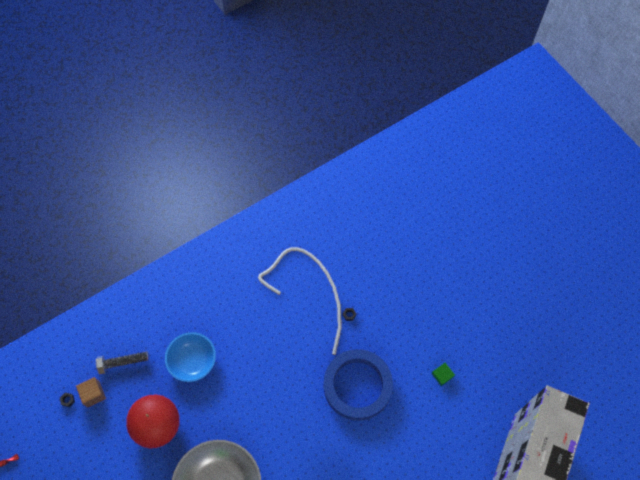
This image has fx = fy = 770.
I want to know how far the bolt at [120, 361] is from the camera. Report lengths in millimetres. A rough figure will do. Answer in a sentence. The distance between the lens and the bolt at [120, 361] is 1191 mm.
Taking 600 mm as the threshold, is the surface at [121, 437] beyond it from the camera? Yes or no? Yes
Estimate the camera's range to the bowl at [190, 357]. Report lengths in millimetres. A rough figure will do. Answer in a sentence. The bowl at [190, 357] lies at roughly 1208 mm from the camera.
Compute the depth of the block at [443, 374] in camera coordinates. Report lengths in millimetres. A rough figure will do. Answer in a sentence. From the viewpoint of this photo, the block at [443, 374] is 1185 mm away.
I need the actual distance from the bolt at [120, 361] to the block at [443, 374], not the on-screen one. Report lengths in millimetres. A rough figure will do. Answer in a sentence. In the real scene, the bolt at [120, 361] and the block at [443, 374] are separated by 502 mm, point to point.
Does the surface at [477, 146] appear deeper in the image than the surface at [87, 217]? Yes or no? No
What's the camera's distance to the surface at [60, 306] in millimetres? A rough figure will do. Answer in a sentence. The camera sees the surface at [60, 306] at a depth of 1908 mm.
